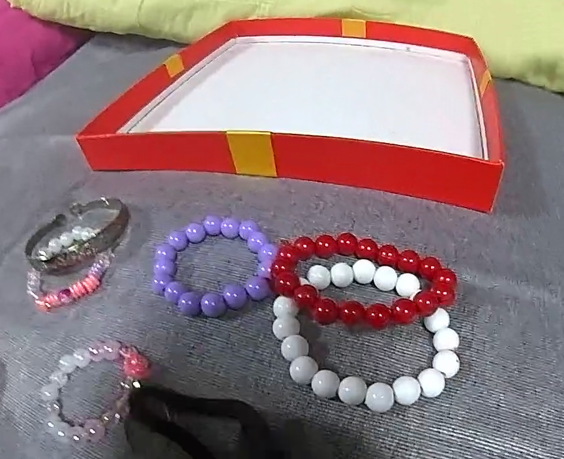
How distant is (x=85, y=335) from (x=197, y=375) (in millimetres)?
59

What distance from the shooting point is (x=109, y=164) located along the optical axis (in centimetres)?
25.8

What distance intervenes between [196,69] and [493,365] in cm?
36.0

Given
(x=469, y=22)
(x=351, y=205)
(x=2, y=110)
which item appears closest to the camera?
(x=351, y=205)

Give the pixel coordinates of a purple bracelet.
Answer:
(210, 273)

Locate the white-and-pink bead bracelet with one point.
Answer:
(63, 380)

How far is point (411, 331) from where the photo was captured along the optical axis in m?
0.14

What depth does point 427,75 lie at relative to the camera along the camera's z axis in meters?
0.32

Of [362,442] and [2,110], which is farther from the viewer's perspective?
[2,110]

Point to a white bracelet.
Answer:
(357, 386)

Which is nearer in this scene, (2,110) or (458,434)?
(458,434)

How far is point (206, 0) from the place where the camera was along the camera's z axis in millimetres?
408

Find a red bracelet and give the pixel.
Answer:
[363,283]

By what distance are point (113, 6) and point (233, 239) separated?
1.400ft

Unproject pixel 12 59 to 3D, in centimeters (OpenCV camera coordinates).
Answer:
(-38.7, -28.3, 46.4)

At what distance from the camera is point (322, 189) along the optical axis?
0.21 m

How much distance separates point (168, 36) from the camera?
452 mm

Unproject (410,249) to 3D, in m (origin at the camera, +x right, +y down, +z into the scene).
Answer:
(0.057, 0.007, 0.172)

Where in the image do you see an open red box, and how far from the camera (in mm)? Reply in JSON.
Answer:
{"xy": [193, 153], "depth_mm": 227}

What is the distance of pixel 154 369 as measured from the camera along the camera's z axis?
139mm

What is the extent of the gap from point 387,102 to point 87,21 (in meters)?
0.43

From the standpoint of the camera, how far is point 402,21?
1.255ft
